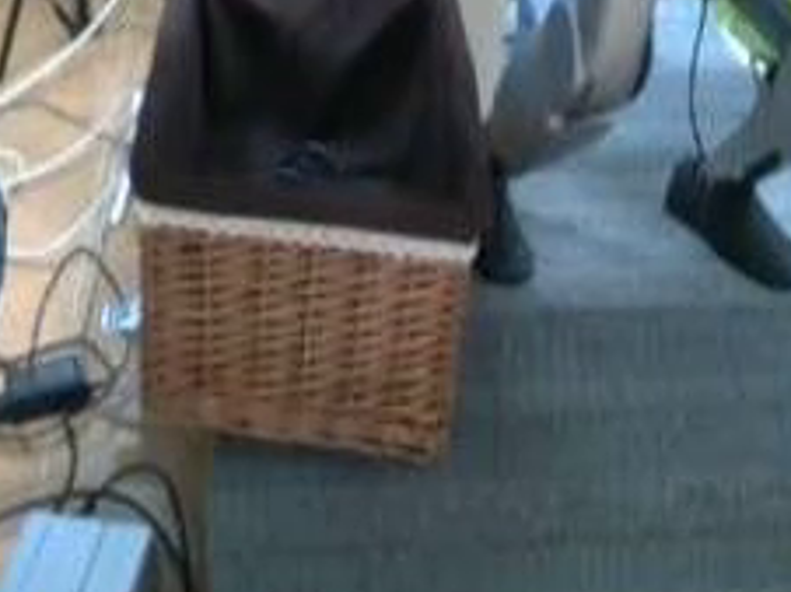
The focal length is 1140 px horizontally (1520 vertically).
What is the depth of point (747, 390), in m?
1.19
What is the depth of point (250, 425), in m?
1.09
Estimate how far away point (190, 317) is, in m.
1.04
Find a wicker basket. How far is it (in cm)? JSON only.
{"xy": [285, 334], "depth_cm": 105.0}
